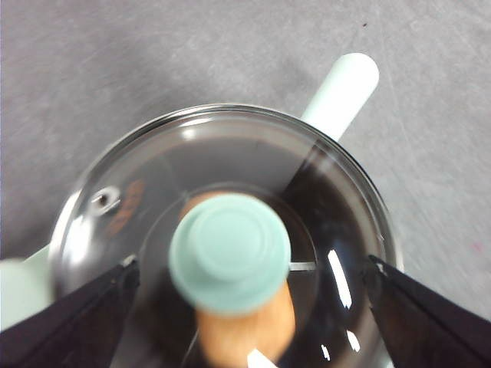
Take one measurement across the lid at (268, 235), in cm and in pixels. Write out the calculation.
True size ~ 16.1 cm
Edge pixels: (53, 235), (391, 236)
Size in pixels = sqrt((391 - 53)**2 + (236 - 235)**2) = 338 px
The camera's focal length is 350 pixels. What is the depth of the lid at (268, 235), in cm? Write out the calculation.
Distance = focal length * true size / size in pixels = 350 * 16.1 / 338 = 16.7 cm
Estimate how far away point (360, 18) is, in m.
0.40
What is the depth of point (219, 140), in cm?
19.6
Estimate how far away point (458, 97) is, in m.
0.37
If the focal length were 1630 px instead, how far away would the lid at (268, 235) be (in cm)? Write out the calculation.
Distance = focal length * true size / size in pixels = 1630 * 16.1 / 338 = 77.6 cm
